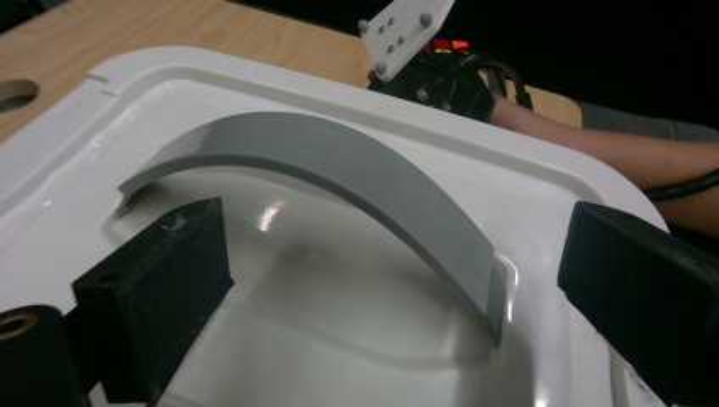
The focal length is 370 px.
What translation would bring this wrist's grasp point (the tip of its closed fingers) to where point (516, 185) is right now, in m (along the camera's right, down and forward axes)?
(0.058, -0.015, 0.044)

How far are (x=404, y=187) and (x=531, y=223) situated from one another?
0.073 m

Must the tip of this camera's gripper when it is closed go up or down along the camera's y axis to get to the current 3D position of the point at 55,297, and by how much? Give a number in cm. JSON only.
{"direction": "down", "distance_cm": 1.9}

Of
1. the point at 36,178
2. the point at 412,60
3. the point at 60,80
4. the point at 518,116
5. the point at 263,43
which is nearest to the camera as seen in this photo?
the point at 36,178

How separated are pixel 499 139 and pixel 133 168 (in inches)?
5.97

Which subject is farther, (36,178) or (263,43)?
(263,43)

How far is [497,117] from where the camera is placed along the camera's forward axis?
0.887ft

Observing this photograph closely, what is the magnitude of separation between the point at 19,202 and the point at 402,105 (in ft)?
0.496

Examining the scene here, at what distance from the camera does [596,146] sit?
0.274 m

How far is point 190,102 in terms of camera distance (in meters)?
0.165

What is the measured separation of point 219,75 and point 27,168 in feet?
0.265

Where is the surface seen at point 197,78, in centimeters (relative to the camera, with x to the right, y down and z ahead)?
(-7.6, -5.8, 17.1)

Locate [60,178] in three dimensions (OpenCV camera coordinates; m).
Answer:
(-0.110, -0.009, 0.134)

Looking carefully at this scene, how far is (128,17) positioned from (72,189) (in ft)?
1.312

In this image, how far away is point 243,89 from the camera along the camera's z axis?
0.171 metres

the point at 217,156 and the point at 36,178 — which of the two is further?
the point at 36,178

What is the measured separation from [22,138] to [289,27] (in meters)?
0.363

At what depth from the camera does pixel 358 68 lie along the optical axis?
1.333 ft

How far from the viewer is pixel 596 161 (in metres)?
0.159

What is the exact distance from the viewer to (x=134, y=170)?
0.141 meters

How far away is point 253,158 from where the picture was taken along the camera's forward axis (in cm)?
9.3

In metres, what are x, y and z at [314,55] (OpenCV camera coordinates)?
(-0.051, -0.168, 0.413)

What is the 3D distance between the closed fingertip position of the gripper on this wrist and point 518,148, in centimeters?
8.3

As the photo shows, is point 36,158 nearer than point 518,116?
Yes

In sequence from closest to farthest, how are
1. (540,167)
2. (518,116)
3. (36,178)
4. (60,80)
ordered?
(36,178), (540,167), (518,116), (60,80)

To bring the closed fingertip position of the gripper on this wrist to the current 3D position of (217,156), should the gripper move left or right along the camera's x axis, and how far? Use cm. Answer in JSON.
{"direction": "left", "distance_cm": 4.4}

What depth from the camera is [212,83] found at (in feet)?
0.562
